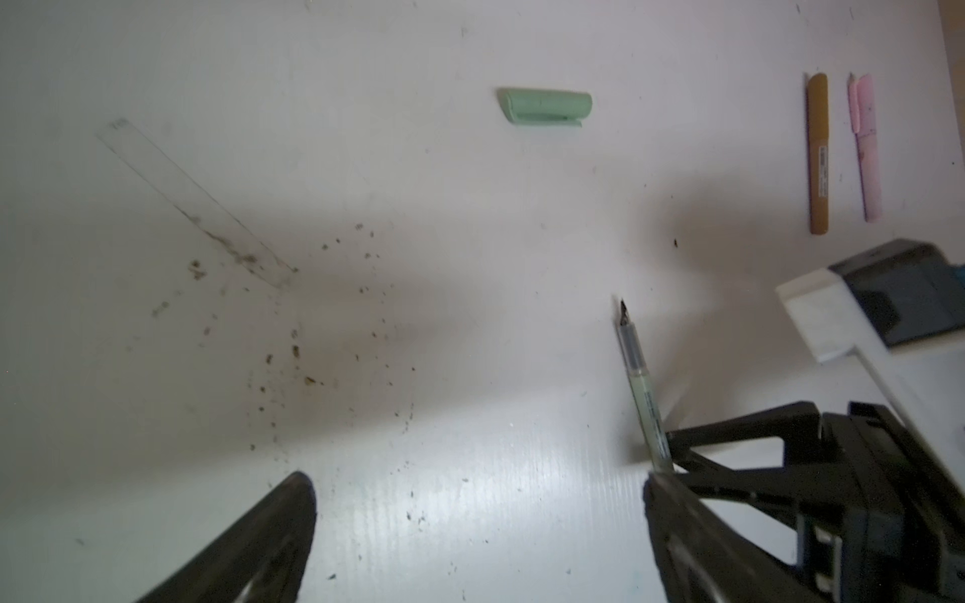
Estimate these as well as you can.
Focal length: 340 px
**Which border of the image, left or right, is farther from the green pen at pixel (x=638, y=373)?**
left

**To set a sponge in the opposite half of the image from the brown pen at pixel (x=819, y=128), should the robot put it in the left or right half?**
left

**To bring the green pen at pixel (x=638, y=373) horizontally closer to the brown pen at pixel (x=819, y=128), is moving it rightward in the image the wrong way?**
no

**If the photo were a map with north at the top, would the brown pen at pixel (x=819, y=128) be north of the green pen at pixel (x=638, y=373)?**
yes

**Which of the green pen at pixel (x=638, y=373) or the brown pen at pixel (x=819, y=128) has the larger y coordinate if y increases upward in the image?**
the brown pen

